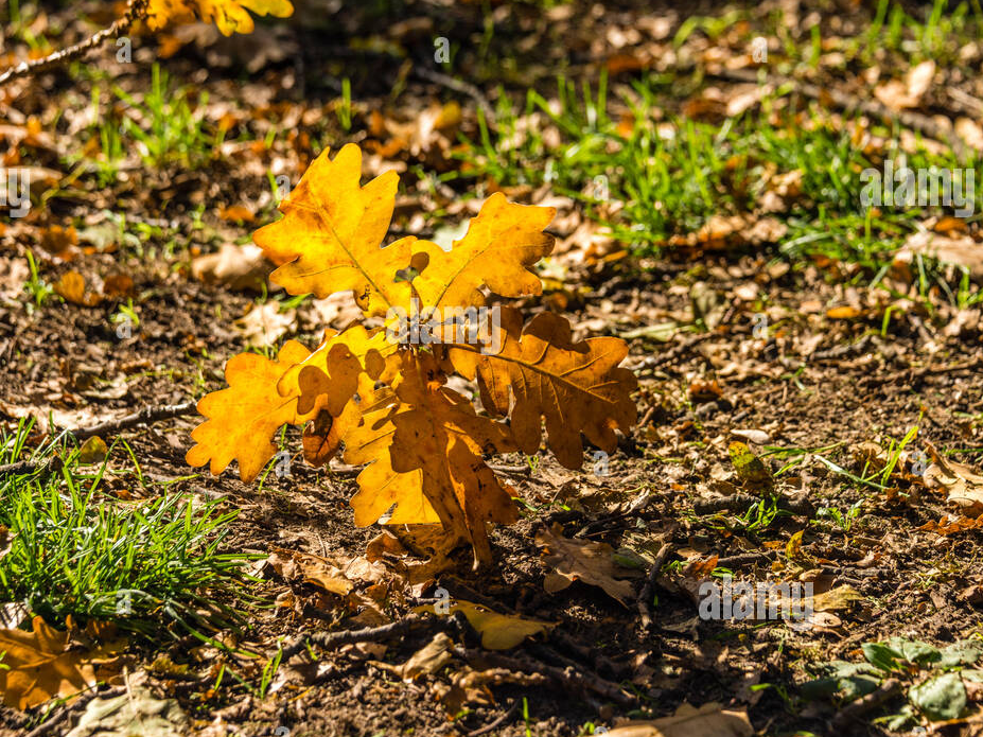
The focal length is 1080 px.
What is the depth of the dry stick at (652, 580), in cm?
222.9
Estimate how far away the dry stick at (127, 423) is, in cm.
264.6
